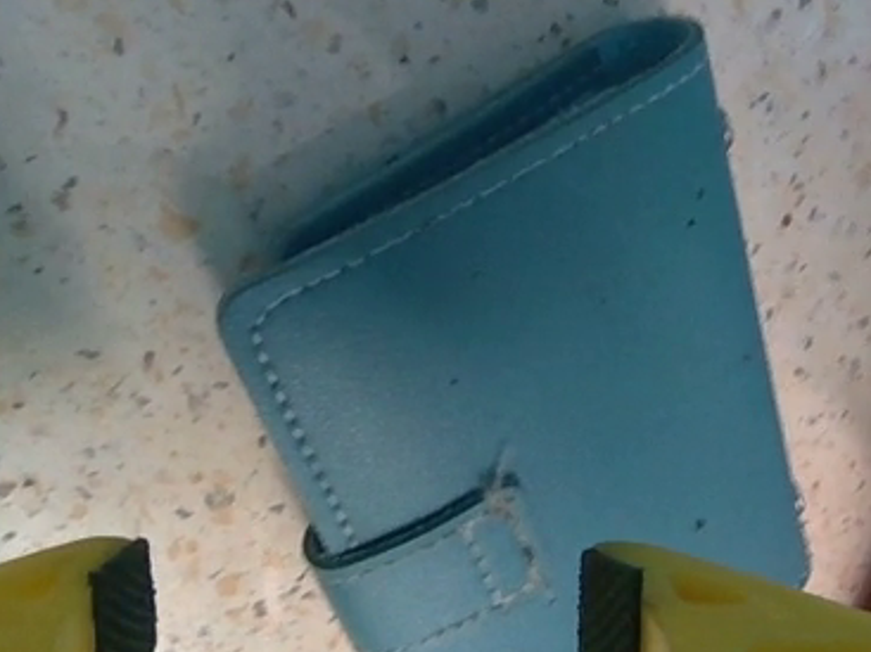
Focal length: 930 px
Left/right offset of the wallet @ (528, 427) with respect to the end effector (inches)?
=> Right: 1 inch.
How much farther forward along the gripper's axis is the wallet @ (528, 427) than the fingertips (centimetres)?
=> Approximately 3 centimetres.
